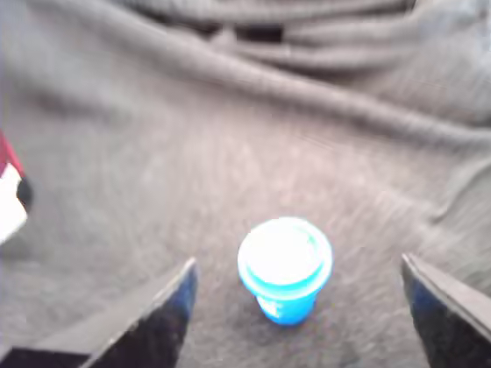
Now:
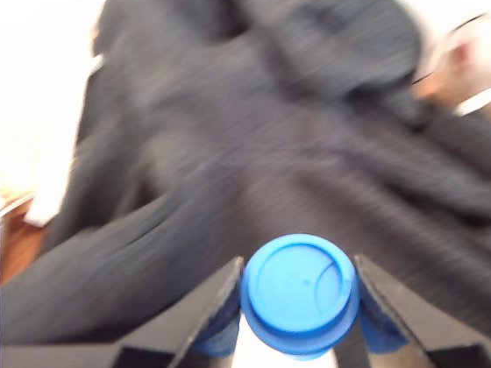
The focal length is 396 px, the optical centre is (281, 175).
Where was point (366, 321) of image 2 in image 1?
on the gripper
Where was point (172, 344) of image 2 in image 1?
on the gripper
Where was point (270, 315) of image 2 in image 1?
moved
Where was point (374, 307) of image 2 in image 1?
on the gripper
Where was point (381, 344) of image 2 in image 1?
on the gripper
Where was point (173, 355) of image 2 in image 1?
on the gripper
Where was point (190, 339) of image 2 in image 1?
on the gripper
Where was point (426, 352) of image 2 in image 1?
on the gripper
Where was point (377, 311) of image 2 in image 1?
on the gripper
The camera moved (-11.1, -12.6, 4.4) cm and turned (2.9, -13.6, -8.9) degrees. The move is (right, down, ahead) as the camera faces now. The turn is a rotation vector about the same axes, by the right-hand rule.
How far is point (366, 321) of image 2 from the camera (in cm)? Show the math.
Match in image 1: it moves with the camera, so can't triangulate
Estimated depth ≈ 11.4 cm
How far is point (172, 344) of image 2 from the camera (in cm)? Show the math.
Match in image 1: it moves with the camera, so can't triangulate
Estimated depth ≈ 7.9 cm
